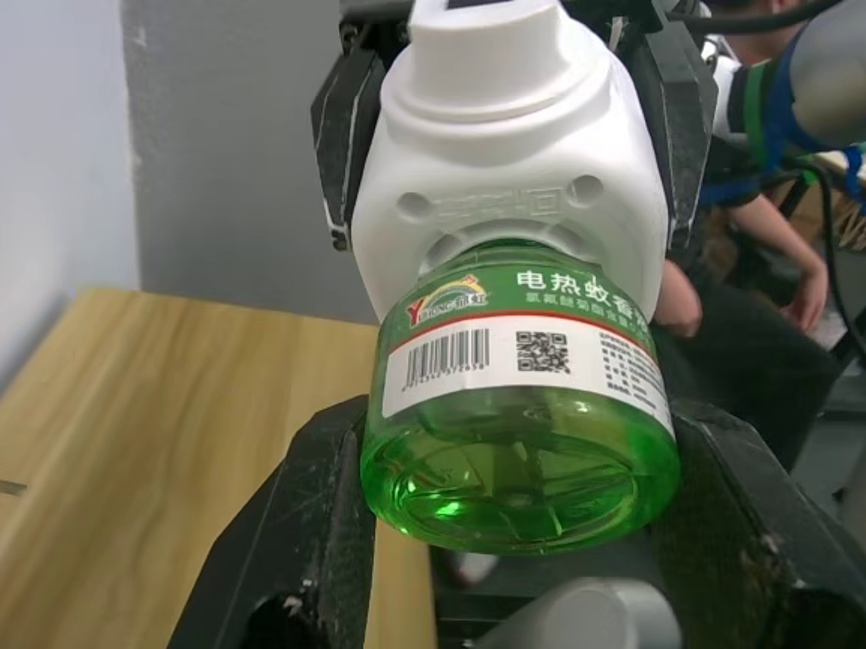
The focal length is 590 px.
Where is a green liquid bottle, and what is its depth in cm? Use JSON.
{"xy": [521, 427], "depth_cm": 6.5}
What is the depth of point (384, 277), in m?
0.104
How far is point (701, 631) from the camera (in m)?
0.072
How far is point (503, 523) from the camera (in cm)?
8.2
